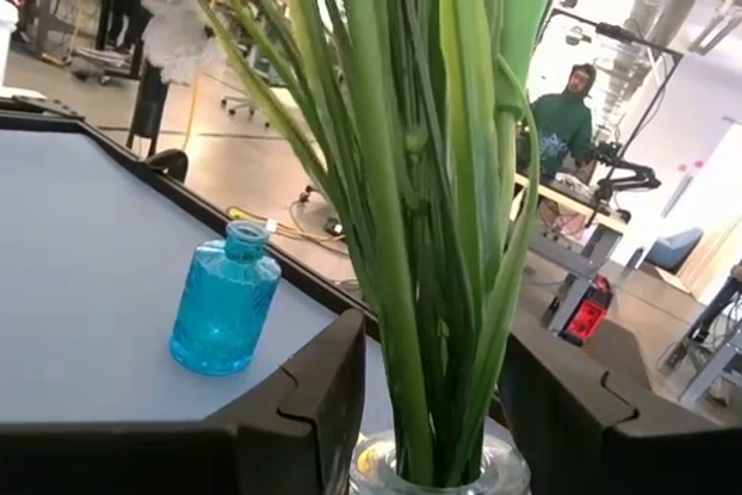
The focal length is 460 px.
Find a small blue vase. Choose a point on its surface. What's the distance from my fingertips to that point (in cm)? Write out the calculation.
Where the fingertips would meet: pixel (434, 331), depth ≈ 10.9 cm
Small blue vase: pixel (225, 303), depth ≈ 31.6 cm
Ahead = object depth − fingertip depth = 31.6 − 10.9 = 20.7 cm
Right of the fingertips ≈ -12.5 cm
Down from the fingertips ≈ 1.6 cm
Distance = √(ahead² + right² + down²) = √(20.7² + (-12.5)² + 1.6²) = 24.2 cm
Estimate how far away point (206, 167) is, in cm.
304.8
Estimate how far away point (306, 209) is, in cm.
320.1
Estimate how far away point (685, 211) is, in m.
3.73
